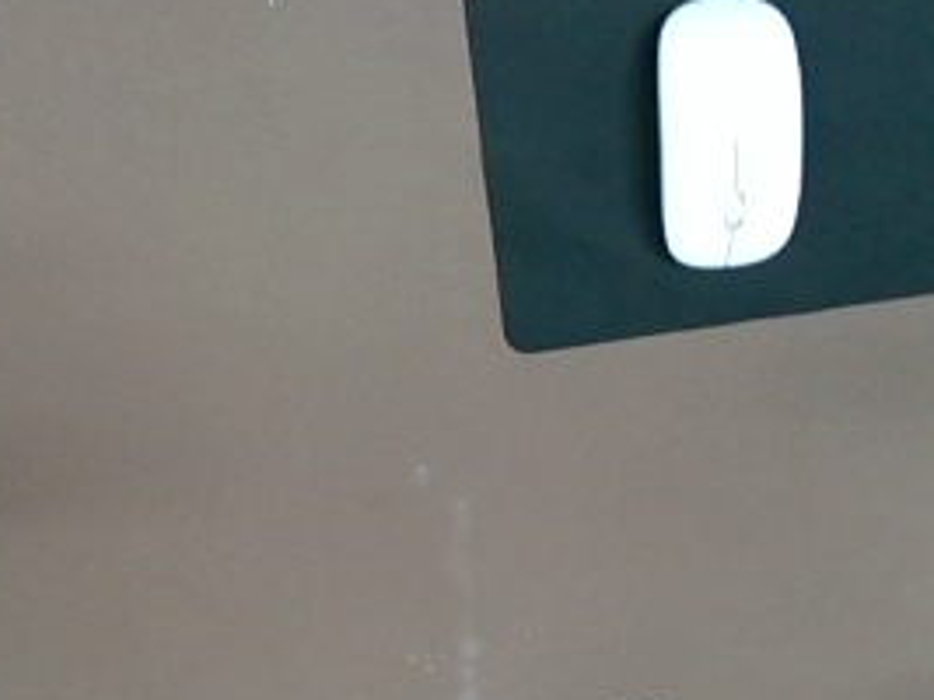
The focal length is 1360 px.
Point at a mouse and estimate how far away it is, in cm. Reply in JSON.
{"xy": [729, 68], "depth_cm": 55.7}
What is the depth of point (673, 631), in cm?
61.8
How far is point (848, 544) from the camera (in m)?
0.61
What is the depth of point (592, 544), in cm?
60.7
